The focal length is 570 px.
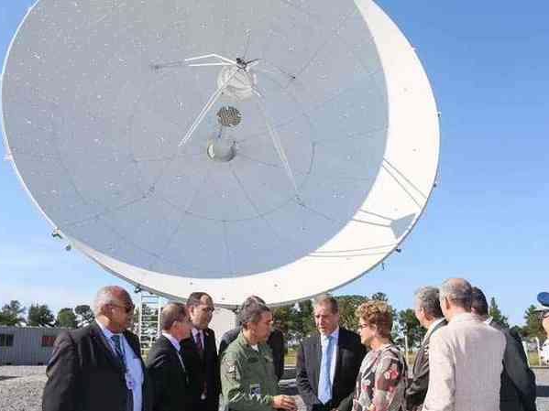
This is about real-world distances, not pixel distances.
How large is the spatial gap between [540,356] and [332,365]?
3654 centimetres

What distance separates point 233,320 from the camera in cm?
1475

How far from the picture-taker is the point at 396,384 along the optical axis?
461cm

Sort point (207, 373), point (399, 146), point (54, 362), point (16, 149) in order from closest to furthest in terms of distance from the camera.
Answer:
1. point (54, 362)
2. point (207, 373)
3. point (16, 149)
4. point (399, 146)

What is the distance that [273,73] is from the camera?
43.5 ft

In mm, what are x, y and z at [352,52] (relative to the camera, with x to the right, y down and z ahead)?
(1802, -3538, 13145)

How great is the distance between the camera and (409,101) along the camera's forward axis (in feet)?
41.9

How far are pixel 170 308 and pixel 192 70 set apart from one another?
823cm

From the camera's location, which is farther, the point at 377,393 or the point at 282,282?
the point at 282,282

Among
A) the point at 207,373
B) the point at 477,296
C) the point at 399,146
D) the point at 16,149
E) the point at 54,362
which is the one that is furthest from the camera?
the point at 399,146

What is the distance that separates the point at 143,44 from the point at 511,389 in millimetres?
10295

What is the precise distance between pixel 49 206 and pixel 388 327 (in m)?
7.50

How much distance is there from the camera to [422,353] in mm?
4850

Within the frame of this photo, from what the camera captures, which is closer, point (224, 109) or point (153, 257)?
point (153, 257)

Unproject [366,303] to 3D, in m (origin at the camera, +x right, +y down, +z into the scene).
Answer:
(0.84, 0.89, 5.18)

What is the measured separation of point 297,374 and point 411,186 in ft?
20.6

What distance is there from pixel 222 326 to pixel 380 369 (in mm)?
10481

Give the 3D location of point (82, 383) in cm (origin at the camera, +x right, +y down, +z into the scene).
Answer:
(-146, 136, 435)

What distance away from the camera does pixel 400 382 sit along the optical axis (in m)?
4.67

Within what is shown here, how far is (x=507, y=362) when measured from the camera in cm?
555

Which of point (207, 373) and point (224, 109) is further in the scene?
point (224, 109)

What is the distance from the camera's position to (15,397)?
15.1 m

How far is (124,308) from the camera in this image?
4750 millimetres
